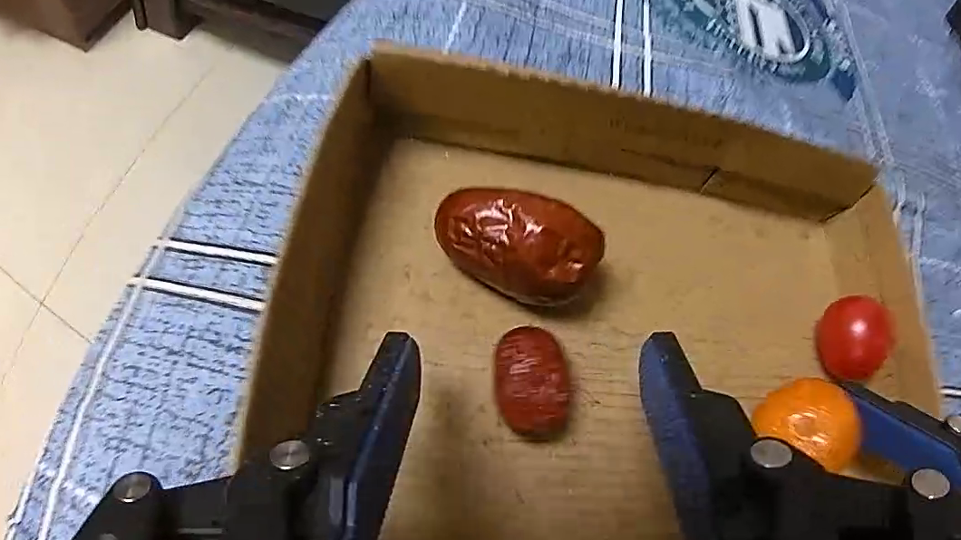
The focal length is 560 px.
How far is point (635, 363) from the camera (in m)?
0.164
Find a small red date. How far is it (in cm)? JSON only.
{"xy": [532, 393], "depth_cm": 13.3}
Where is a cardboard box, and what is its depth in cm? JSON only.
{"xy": [607, 126], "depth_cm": 18.0}
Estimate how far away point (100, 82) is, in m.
1.018
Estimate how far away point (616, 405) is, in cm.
15.5
